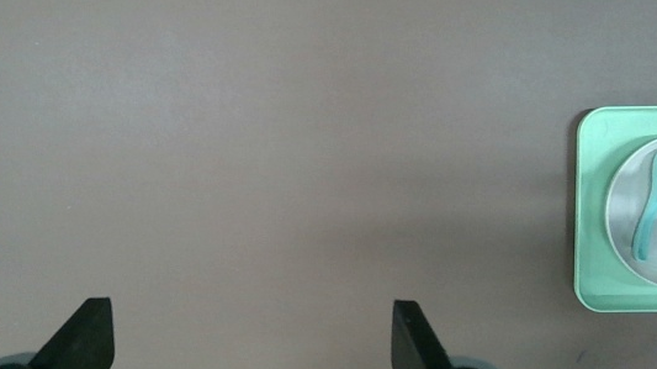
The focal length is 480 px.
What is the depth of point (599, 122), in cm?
60.7
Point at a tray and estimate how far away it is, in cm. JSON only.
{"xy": [589, 221], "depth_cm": 61.2}
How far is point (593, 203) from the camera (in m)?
0.611
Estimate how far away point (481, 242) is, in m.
0.618
